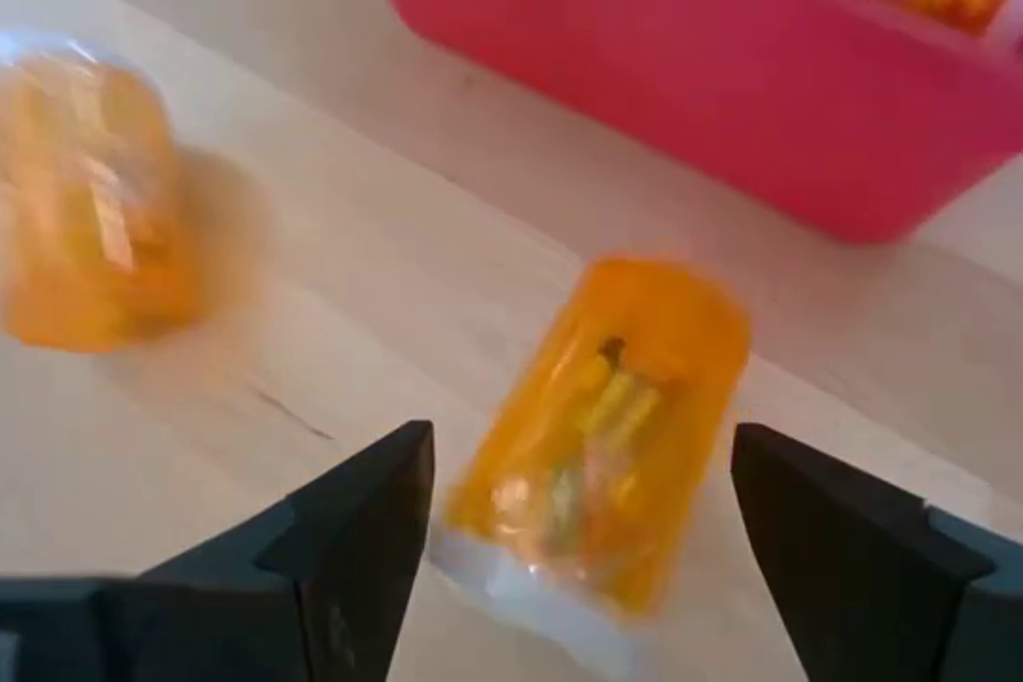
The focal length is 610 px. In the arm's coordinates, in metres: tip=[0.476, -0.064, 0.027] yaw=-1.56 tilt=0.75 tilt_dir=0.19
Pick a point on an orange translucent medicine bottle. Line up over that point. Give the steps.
Orange translucent medicine bottle: at (71, 141)
Going straight down, the gripper lands at: (605, 482)
Error right in the picture ≈ -0.121 m
Error up in the picture ≈ 0.075 m
Picture right, in the arm's axes = (cos(yaw), sin(yaw)) = (cos(-1.56), sin(-1.56)) = (0.011, -1.000)
Picture up, in the arm's axes = (-sin(yaw), cos(yaw)) = (1.000, 0.011)
Move = error right × picture right + error up × picture up = -0.121 × (0.011, -1.000) + 0.075 × (1.000, 0.011) = (0.074, 0.122) m
Goal = tip + move = (0.476, -0.064) + (0.074, 0.122) = (0.550, 0.058) m
Distance to move = √(0.074² + 0.122²) = 0.143 m
Lined up to begin with (within 0.02 m)? 0.143 ≥ 0.02, so no
